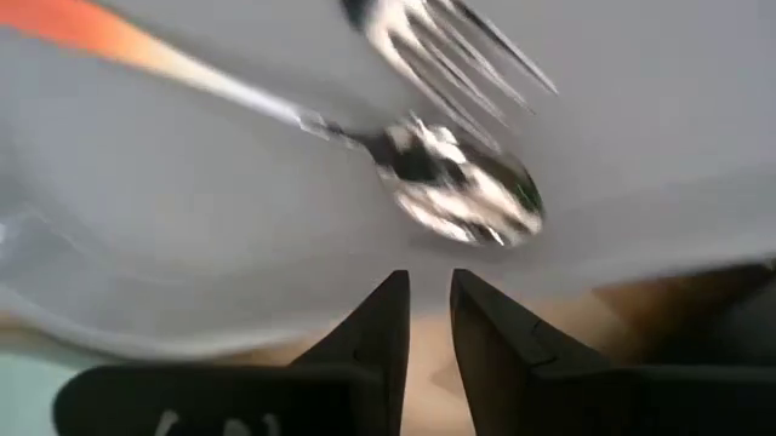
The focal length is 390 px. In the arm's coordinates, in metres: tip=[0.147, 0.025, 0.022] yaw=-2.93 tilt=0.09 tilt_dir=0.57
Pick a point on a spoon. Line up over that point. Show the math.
Spoon: at (467, 195)
Spot straight below the gripper: (430, 235)
Error right in the image: about 0.011 m
Error up in the image: about 0.018 m
Image right, in the arm's axes = (cos(yaw), sin(yaw)) = (cos(-2.93), sin(-2.93)) = (-0.978, -0.210)
Image up, in the arm's axes = (-sin(yaw), cos(yaw)) = (0.210, -0.978)
Move = error right * image right + error up * image up = 0.011 * (-0.978, -0.210) + 0.018 * (0.210, -0.978) = (-0.007, -0.020) m
New position = tip + move = (0.147, 0.025) + (-0.007, -0.020) = (0.140, 0.005) m
Distance to move = sqrt((-0.007)^2 + (-0.020)^2) = 0.021 m
Lined up before moving (within 0.02 m)? 0.021 >= 0.02, so no
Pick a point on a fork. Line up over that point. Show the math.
Fork: at (443, 42)
Spot straight below the gripper: (430, 235)
Error right in the image: about 0.000 m
Error up in the image: about 0.063 m
Image right, in the arm's axes = (cos(yaw), sin(yaw)) = (cos(-2.93), sin(-2.93)) = (-0.978, -0.210)
Image up, in the arm's axes = (-sin(yaw), cos(yaw)) = (0.210, -0.978)
Move = error right * image right + error up * image up = 0.000 * (-0.978, -0.210) + 0.063 * (0.210, -0.978) = (0.013, -0.062) m
New position = tip + move = (0.147, 0.025) + (0.013, -0.062) = (0.160, -0.037) m
Distance to move = sqrt(0.013^2 + (-0.062)^2) = 0.063 m
Lined up before moving (within 0.02 m)? 0.063 >= 0.02, so no
